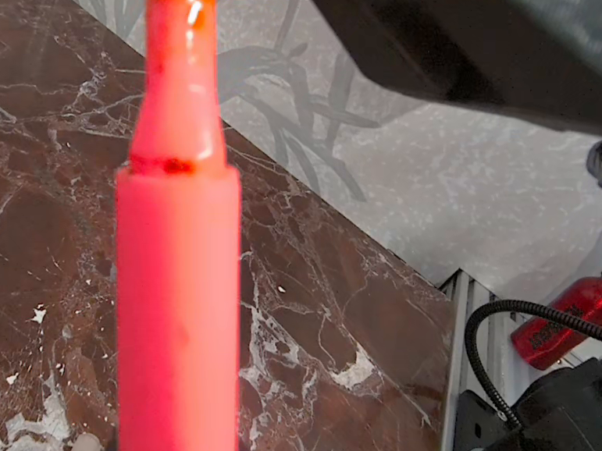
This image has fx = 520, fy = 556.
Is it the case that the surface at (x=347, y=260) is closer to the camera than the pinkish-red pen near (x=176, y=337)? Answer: No
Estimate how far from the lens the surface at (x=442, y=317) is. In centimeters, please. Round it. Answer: It's roughly 66 cm from the lens.
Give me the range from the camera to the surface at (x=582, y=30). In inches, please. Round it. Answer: Somewhere near 3 in.
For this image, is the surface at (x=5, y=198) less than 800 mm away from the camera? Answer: Yes
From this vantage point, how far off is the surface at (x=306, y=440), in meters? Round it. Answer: About 0.43 m.
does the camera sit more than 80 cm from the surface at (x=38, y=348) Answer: No
